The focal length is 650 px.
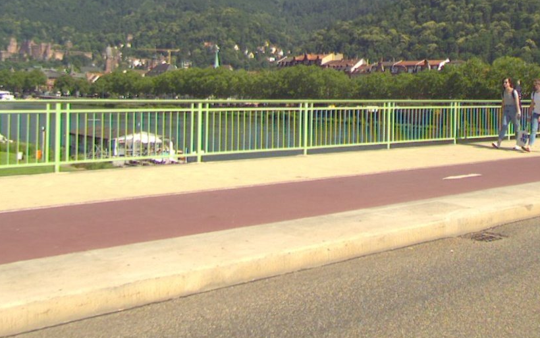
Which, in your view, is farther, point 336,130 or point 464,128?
point 464,128

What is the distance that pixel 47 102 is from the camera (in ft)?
31.3

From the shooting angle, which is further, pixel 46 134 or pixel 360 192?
pixel 46 134

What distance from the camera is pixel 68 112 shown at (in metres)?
9.78

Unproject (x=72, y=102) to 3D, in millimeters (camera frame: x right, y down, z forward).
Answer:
(-2925, -959, 9786)

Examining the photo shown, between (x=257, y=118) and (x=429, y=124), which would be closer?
(x=257, y=118)

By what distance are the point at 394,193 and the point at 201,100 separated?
4.11 metres

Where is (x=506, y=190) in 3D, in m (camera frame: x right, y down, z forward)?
(3.21, 0.27, 8.88)

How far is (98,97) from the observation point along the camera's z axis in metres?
9.94

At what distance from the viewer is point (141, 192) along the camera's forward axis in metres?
8.32

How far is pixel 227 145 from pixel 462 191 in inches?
177

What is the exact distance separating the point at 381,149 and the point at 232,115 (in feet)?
12.3

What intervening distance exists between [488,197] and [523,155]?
18.7ft

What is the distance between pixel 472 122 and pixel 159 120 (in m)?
8.79

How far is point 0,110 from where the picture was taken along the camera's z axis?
921 centimetres

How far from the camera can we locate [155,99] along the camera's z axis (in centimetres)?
1065

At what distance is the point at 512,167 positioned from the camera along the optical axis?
37.3ft

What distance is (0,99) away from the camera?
914cm

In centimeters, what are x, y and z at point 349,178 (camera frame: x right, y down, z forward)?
(117, 12, 966)

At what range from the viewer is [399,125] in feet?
47.5

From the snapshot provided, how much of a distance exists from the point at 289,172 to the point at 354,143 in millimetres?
3799

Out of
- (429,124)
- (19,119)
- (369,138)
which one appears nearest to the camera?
(19,119)

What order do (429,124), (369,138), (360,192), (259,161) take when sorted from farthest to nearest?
(429,124), (369,138), (259,161), (360,192)
